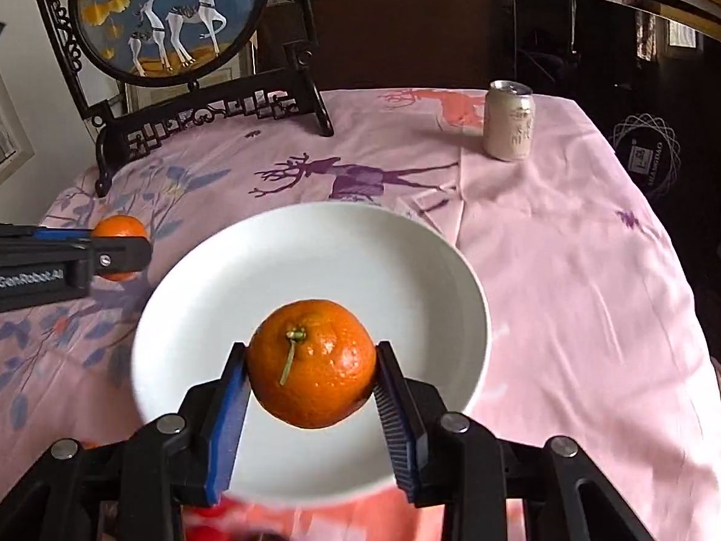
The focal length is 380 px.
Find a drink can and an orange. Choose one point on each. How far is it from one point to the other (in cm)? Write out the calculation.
Drink can: at (507, 133), depth ≈ 38.2 cm
Orange: at (311, 359), depth ≈ 10.2 cm
Offset in the image plane ≈ 28.6 cm
Depth offset = 38.2 - 10.2 = 28.0 cm
Distance = √(offset in the image plane² + depth offset²) = √(28.6² + 28.0²) = 40.0 cm
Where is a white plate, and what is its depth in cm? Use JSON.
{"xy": [412, 290], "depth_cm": 28.1}
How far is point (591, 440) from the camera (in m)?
0.168
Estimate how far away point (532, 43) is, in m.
0.787
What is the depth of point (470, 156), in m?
0.421
